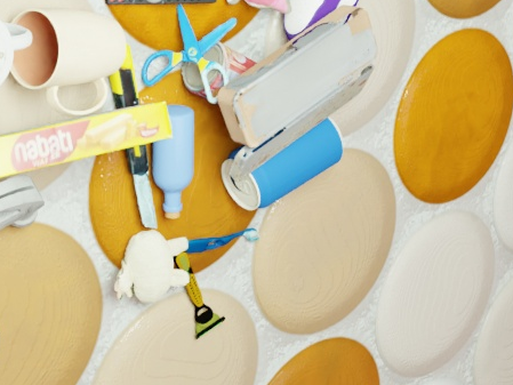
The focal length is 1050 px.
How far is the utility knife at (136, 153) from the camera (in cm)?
118.3
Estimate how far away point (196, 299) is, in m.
1.282
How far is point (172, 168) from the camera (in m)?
1.188
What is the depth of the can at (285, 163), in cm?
129.7
